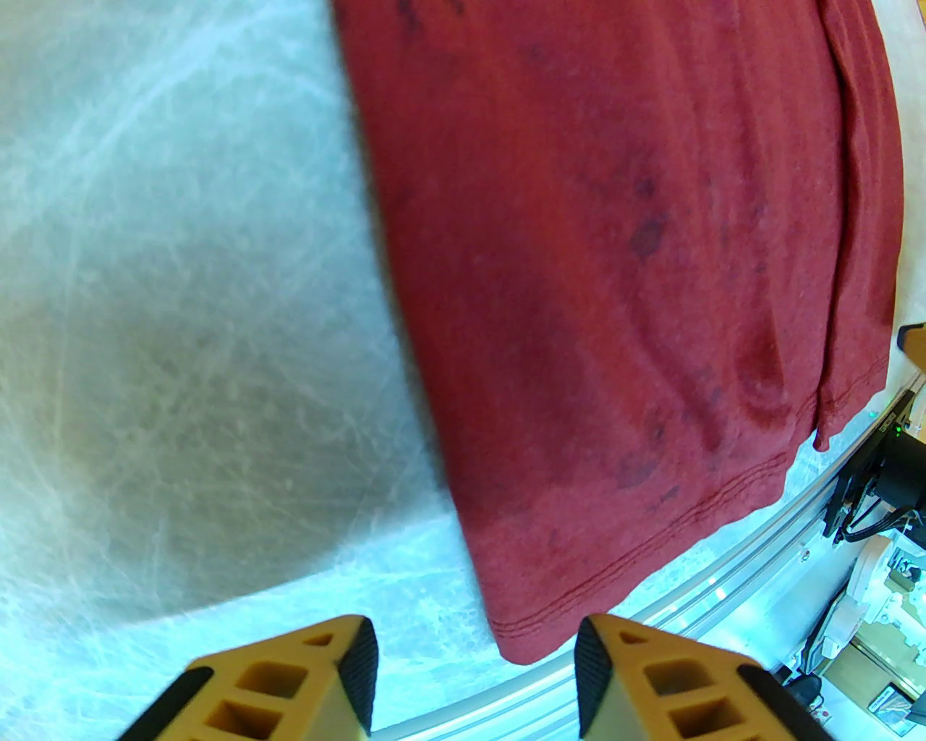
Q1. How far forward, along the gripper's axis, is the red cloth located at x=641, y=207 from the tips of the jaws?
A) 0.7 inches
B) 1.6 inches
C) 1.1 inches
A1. B)

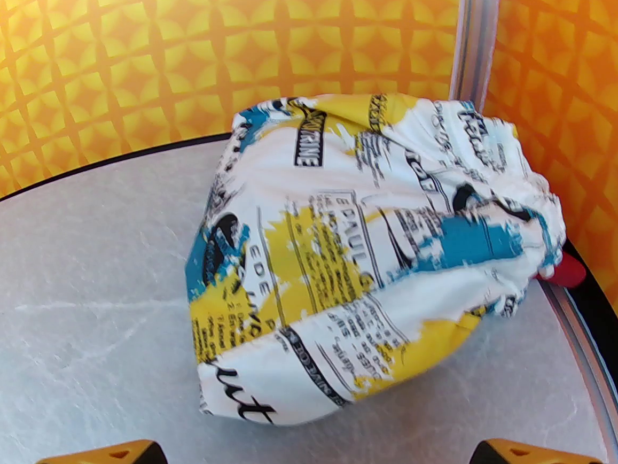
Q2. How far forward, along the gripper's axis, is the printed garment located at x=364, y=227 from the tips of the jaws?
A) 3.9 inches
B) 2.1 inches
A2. A)

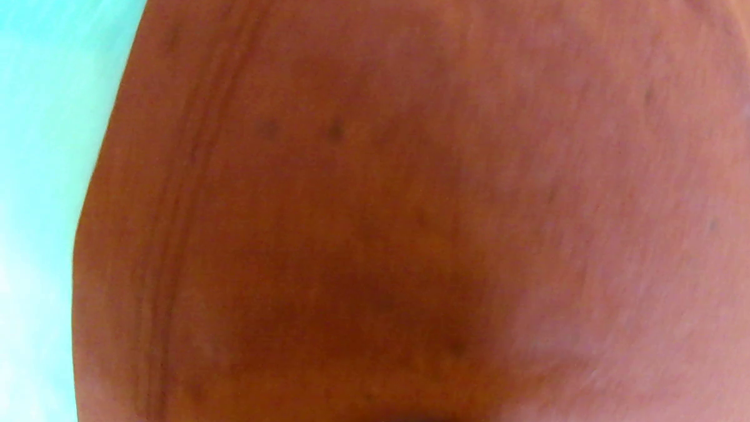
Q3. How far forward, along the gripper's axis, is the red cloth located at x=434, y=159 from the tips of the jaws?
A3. 0.6 inches

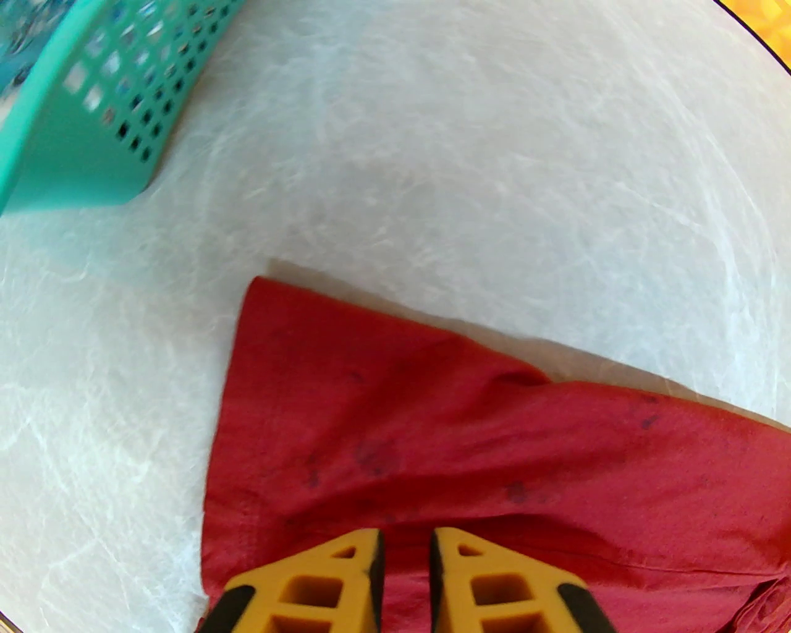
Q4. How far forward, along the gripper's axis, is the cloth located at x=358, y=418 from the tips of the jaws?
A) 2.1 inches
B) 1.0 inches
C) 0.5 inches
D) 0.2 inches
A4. A)

